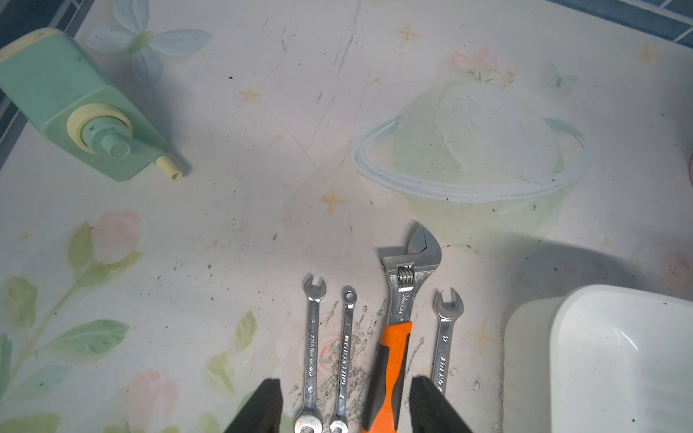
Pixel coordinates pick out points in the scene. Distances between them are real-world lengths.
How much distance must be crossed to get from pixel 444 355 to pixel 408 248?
0.308ft

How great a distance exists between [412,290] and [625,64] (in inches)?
16.08

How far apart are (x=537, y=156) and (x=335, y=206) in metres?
0.23

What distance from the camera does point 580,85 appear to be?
0.33 m

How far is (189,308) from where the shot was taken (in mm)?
214

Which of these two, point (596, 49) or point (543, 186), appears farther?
point (596, 49)

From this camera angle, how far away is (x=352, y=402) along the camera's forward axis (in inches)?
8.19

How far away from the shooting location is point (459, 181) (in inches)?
10.80

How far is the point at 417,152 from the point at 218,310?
0.24 meters

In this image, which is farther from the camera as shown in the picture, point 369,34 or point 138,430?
point 369,34

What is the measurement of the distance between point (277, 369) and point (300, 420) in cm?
4.1

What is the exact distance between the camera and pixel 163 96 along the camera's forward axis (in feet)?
0.86

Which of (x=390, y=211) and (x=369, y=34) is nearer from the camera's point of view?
(x=390, y=211)

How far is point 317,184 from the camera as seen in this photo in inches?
10.10

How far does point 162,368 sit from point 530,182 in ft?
1.27

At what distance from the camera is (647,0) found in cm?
36.6

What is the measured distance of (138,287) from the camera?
21.4 cm

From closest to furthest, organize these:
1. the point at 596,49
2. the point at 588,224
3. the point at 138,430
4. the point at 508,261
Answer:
1. the point at 138,430
2. the point at 508,261
3. the point at 588,224
4. the point at 596,49

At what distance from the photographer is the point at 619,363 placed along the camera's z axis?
241 mm

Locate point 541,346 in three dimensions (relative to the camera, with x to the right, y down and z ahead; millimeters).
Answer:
(145, 90, 186)

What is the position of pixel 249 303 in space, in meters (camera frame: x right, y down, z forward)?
(-0.084, 0.072, 0.220)

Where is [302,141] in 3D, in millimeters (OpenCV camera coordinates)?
(-45, -70, 268)

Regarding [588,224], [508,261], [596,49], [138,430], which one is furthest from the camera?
[596,49]
